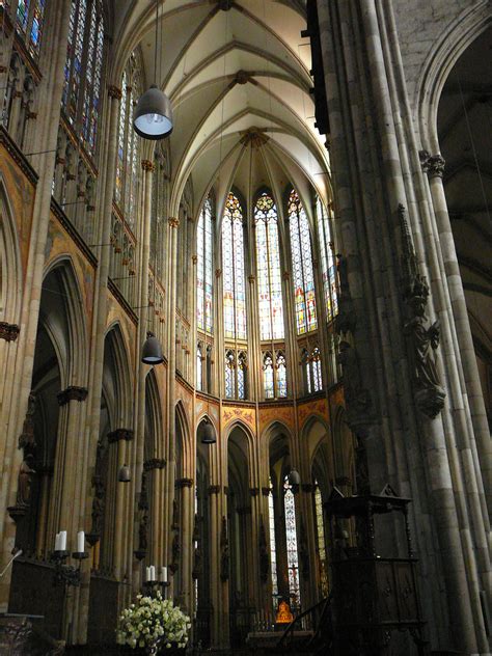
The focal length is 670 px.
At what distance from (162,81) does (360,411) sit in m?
20.0

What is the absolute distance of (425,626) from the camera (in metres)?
7.89

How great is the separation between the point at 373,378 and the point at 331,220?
64.4ft

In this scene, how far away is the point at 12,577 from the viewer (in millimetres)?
12570

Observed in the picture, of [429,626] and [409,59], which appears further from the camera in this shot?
[409,59]

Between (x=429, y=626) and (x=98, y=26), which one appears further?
(x=98, y=26)

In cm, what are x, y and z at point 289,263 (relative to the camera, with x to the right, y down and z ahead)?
(216, -326, 3356)

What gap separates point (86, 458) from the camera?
53.7 feet

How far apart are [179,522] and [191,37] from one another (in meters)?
18.4

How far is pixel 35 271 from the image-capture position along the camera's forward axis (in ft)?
45.7

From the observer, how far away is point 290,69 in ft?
86.9

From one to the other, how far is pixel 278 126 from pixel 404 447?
24.5 meters

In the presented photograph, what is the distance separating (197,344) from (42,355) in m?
10.3

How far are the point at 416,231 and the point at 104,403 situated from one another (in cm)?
1660

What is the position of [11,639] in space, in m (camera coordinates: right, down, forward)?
(-1.73, 2.31, 4.95)

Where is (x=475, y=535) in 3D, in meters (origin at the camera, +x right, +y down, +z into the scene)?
(2.87, 2.58, 8.34)

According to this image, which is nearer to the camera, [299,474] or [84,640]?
[84,640]

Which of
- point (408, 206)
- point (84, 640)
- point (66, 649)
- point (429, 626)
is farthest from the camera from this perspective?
point (84, 640)

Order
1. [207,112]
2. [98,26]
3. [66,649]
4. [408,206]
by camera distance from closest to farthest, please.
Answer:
[408,206]
[66,649]
[98,26]
[207,112]

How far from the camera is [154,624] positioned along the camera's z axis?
11977mm

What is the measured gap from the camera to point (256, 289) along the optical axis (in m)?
33.4

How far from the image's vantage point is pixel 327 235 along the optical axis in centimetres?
3111

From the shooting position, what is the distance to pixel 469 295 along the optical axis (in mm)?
23516
